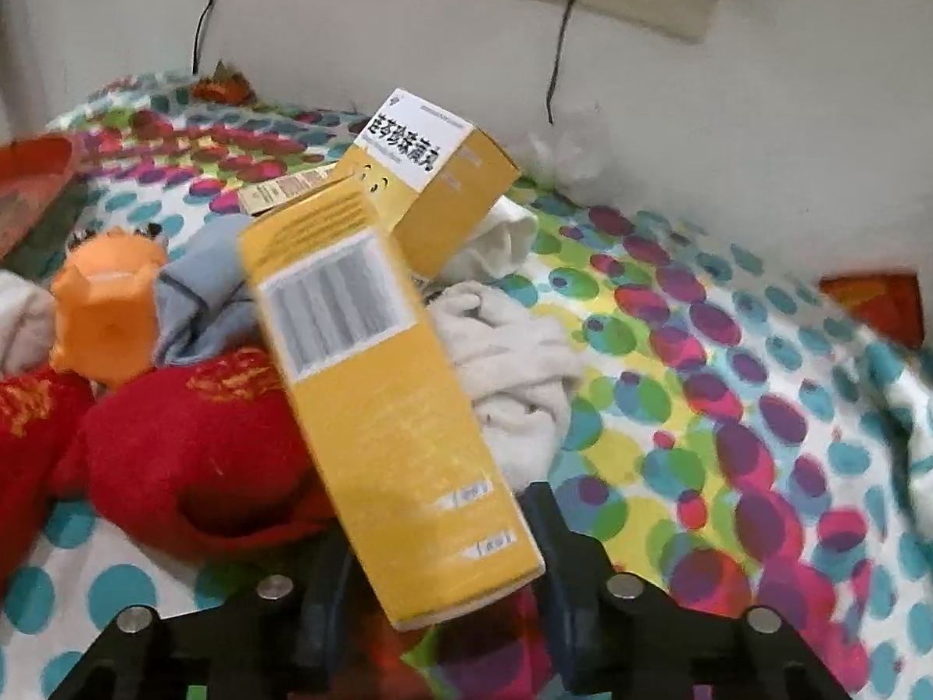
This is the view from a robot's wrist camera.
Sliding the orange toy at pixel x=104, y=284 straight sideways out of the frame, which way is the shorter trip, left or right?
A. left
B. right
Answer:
A. left
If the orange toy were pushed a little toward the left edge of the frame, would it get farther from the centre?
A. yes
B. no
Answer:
A. yes
